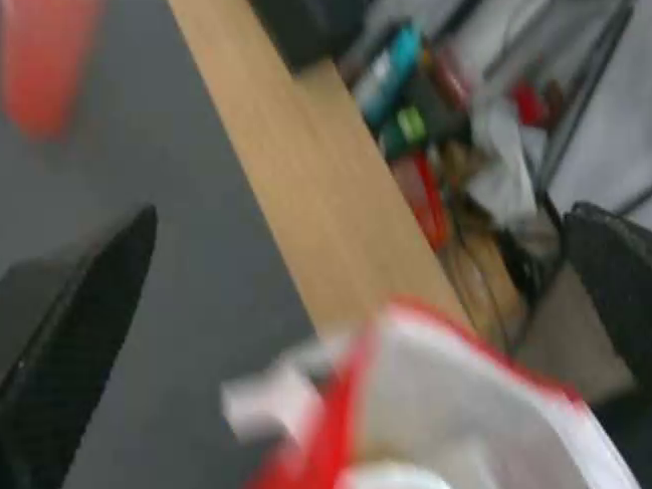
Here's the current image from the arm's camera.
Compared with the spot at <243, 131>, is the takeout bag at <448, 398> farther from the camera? No
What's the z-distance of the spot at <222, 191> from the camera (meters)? 0.563
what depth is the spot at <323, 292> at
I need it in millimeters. 598
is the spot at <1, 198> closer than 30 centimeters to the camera No
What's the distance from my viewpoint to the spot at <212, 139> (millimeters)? 579
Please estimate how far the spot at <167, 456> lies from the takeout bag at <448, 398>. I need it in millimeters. 261
